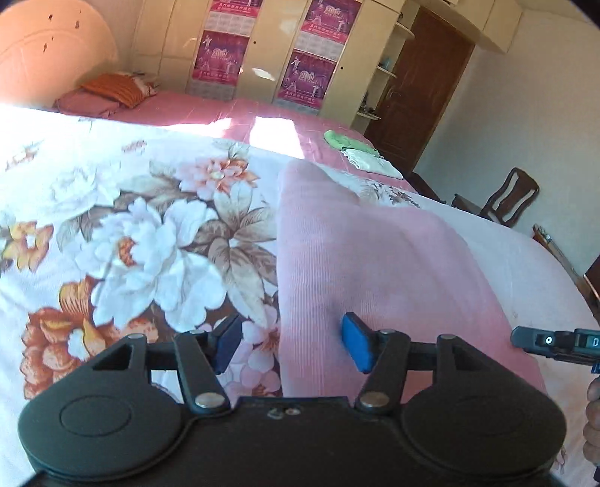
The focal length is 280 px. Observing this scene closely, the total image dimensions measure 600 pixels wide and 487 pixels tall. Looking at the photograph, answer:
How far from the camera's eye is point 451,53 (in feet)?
7.04

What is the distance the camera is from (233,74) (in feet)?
6.29

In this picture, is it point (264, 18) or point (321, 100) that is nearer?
point (264, 18)

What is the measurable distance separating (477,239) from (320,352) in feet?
1.38

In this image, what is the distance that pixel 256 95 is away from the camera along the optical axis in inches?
81.70

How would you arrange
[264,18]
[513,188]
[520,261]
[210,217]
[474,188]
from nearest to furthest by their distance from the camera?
[210,217]
[520,261]
[264,18]
[513,188]
[474,188]

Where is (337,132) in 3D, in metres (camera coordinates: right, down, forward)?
(0.280, -0.780, 1.635)

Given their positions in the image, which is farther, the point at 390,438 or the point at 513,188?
the point at 513,188

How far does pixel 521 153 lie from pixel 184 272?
284.9 centimetres

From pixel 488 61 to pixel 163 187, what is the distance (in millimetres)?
3605

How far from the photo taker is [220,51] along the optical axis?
5.763 ft

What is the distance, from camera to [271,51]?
1.82m

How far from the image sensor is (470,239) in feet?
1.28

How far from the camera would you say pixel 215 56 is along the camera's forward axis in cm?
178.0

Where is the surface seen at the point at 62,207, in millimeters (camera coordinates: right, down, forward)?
(-210, -43, 187)

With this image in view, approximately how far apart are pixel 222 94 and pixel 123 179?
7.330ft

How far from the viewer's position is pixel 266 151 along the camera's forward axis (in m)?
0.38

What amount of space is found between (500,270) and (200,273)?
43.4 cm

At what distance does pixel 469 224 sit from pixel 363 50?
2207 millimetres

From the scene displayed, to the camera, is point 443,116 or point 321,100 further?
point 443,116

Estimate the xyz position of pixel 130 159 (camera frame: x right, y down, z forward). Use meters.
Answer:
(-0.188, -0.111, 0.270)

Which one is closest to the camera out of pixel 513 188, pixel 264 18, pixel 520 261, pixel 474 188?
pixel 520 261

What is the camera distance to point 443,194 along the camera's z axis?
2.84 meters
